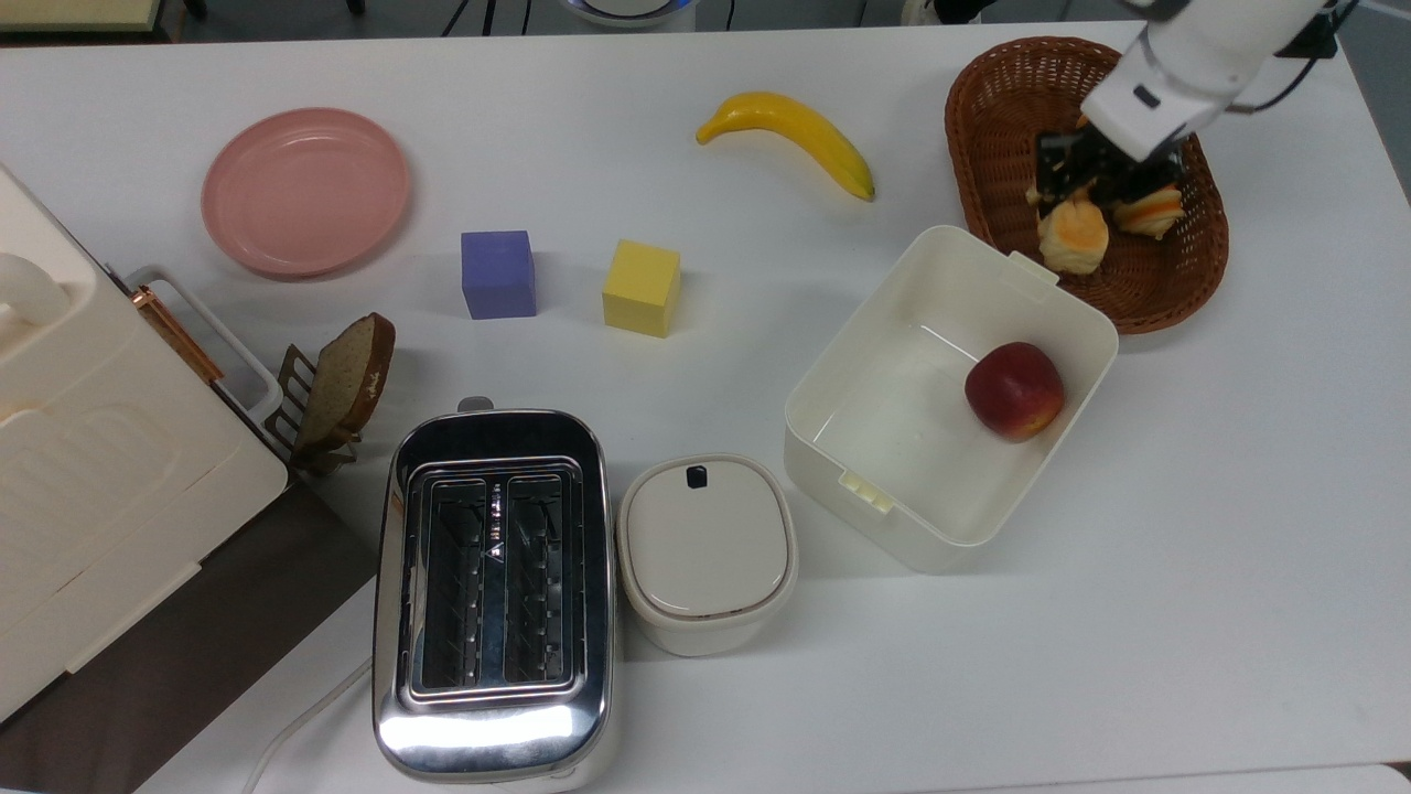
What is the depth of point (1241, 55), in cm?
68.3
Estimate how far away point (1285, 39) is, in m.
0.668
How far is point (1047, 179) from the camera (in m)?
0.875
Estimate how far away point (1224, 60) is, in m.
0.691
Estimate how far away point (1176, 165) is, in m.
0.855
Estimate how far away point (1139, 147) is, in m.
0.725
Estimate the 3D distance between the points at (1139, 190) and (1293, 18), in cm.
24.2
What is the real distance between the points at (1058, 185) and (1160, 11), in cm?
21.4
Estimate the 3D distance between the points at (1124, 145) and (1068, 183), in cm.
14.4
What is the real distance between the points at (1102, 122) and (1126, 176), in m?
0.142
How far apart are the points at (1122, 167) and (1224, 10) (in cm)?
19.9
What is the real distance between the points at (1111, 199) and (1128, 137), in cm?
18.0
